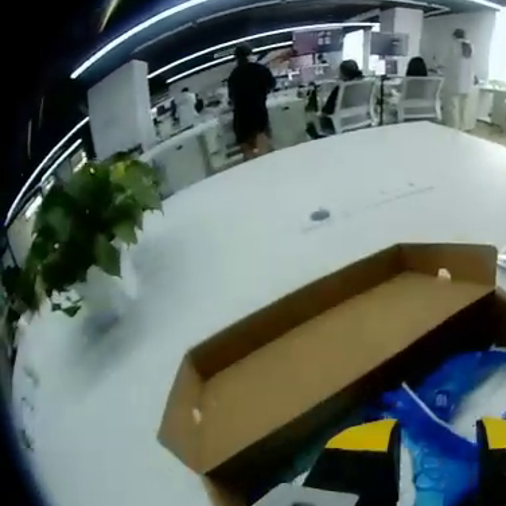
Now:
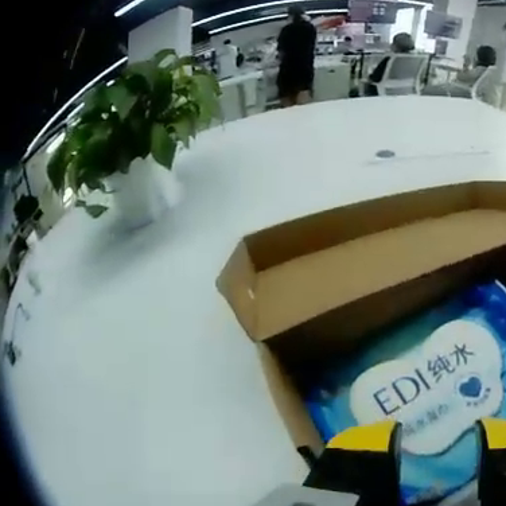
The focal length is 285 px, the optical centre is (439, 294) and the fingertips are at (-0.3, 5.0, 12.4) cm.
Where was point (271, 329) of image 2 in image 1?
[213, 461]
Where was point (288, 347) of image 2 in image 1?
[233, 468]
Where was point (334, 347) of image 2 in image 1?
[276, 452]
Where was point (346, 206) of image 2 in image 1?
[273, 303]
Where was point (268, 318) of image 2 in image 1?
[210, 448]
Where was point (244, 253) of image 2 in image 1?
[186, 371]
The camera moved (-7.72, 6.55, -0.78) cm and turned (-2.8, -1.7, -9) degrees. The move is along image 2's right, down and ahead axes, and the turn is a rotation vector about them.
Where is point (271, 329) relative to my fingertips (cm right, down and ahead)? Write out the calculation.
Same point in image 1: (213, 461)
Lens distortion: too large to triangulate
Estimated depth ≈ 13.8 cm
Right of the camera ≈ -9.4 cm
Down from the camera ≈ 1.9 cm
Offset = (right, down, depth) - fingertips = (-9.4, 1.9, 13.8) - (-0.3, 5.0, 12.4) = (-9.1, -3.1, 1.4) cm
Between the fingers? no
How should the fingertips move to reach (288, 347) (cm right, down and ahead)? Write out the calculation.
Same point in image 1: (233, 468)
Lens distortion: too large to triangulate
Estimated depth ≈ 14.5 cm
Right of the camera ≈ -8.7 cm
Down from the camera ≈ 3.0 cm
Offset = (right, down, depth) - fingertips = (-8.7, 3.0, 14.5) - (-0.3, 5.0, 12.4) = (-8.4, -2.0, 2.1) cm
Between the fingers? no
